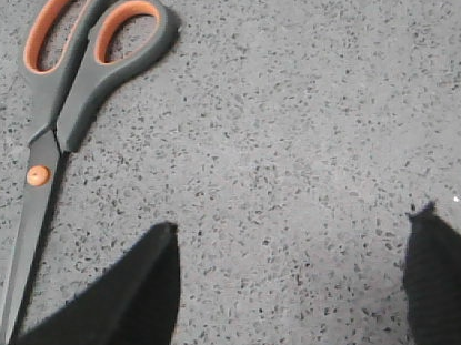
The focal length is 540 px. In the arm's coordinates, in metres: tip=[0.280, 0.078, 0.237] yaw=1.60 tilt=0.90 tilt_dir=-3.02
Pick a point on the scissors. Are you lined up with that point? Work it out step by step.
Scissors: pixel (71, 89)
Going straight down, the gripper lands at: (337, 339)
Offset right in the image ≈ -0.127 m
Offset up in the image ≈ 0.121 m
Image right, in the arm's axes = (cos(yaw), sin(yaw)) = (cos(1.60), sin(1.60)) = (-0.029, 1.000)
Image up, in the arm's axes = (-sin(yaw), cos(yaw)) = (-1.000, -0.029)
Move = offset right · image right + offset up · image up = -0.127 · (-0.029, 1.000) + 0.121 · (-1.000, -0.029) = (-0.117, -0.131) m
New position = tip + move = (0.280, 0.078) + (-0.117, -0.131) = (0.163, -0.053) m
Distance to move = √((-0.117)² + (-0.131)²) = 0.176 m
Lined up (within 0.02 m)? 0.176 ≥ 0.02, so no
